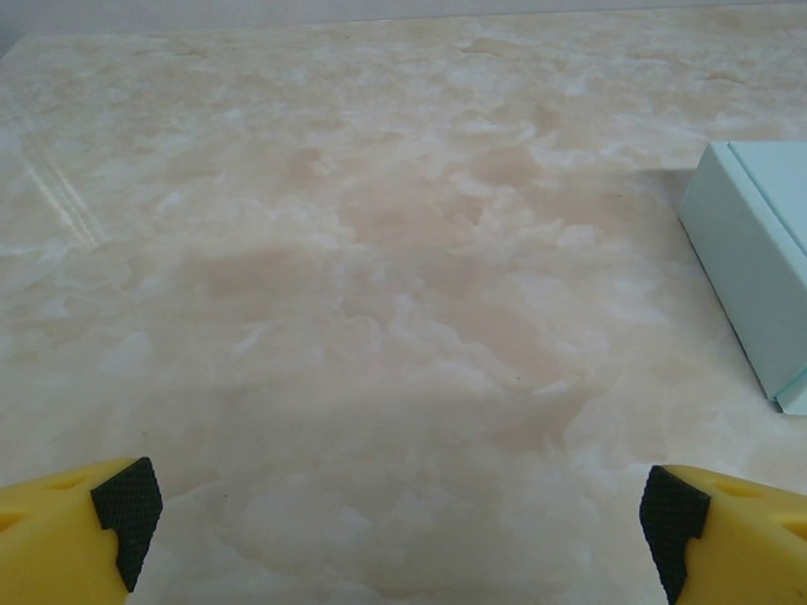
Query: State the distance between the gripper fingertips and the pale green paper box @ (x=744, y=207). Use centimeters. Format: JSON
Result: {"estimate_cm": 17}
